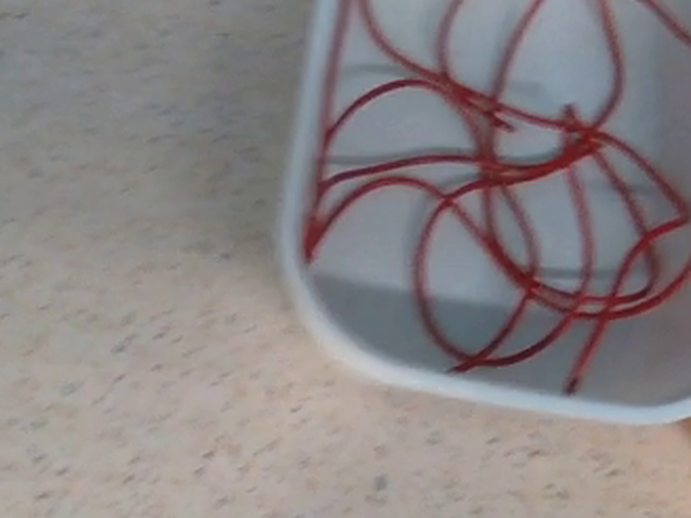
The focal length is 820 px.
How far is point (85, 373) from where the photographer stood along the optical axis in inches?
11.66

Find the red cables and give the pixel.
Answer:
[523,190]

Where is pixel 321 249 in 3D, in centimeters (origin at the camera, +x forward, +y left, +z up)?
(32.6, 1.0, 0.3)

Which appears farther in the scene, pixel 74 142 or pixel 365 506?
pixel 74 142

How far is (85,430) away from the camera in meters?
0.289

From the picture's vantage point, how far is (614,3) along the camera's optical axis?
1.283 feet

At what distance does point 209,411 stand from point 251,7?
0.179m

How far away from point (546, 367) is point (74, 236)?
19.1cm

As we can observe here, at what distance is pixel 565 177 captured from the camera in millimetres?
358

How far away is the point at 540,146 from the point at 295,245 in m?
0.148

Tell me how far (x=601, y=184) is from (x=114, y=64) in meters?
0.211

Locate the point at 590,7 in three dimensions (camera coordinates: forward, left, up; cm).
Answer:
(39.0, -11.0, 11.3)

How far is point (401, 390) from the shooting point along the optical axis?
0.317m

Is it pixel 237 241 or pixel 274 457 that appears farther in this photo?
pixel 237 241

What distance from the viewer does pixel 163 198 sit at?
32.6cm

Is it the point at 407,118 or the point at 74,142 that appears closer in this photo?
the point at 74,142

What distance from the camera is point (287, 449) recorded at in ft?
0.987

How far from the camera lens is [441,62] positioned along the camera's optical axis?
0.366 m

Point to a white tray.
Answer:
(308, 264)
